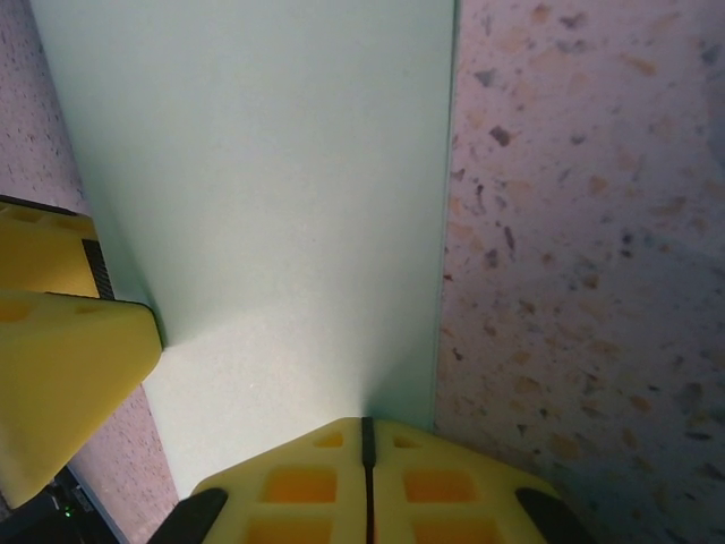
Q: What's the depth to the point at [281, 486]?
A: Somewhere near 6.9 cm.
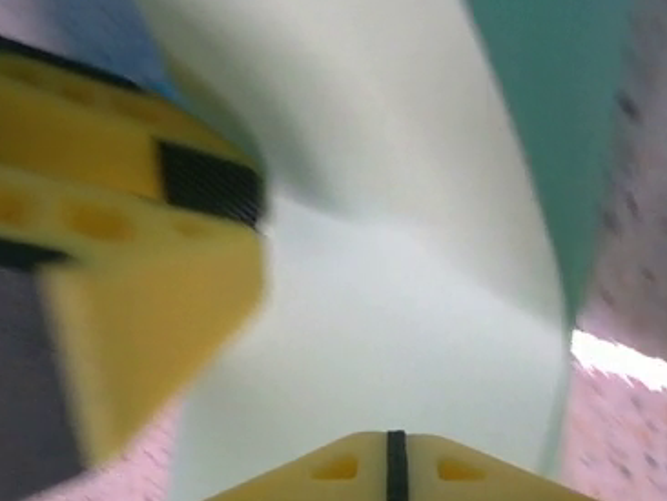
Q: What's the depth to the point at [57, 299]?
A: Somewhere near 9.3 cm.
